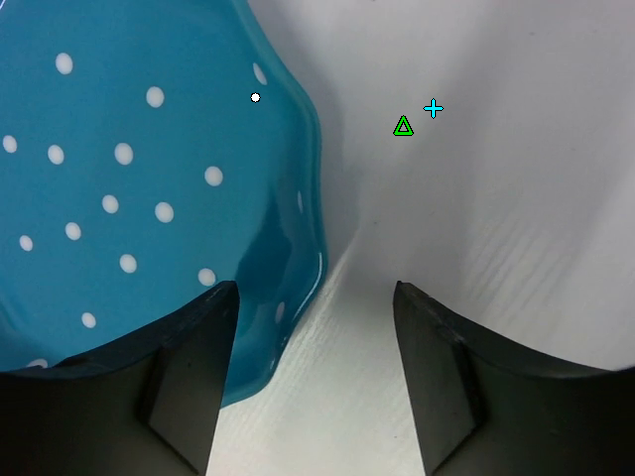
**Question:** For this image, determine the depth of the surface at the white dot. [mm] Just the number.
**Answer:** 136

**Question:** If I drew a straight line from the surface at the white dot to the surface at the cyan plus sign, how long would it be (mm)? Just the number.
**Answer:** 61

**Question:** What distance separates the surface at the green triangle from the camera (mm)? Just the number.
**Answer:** 133

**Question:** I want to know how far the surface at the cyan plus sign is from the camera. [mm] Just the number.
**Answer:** 130

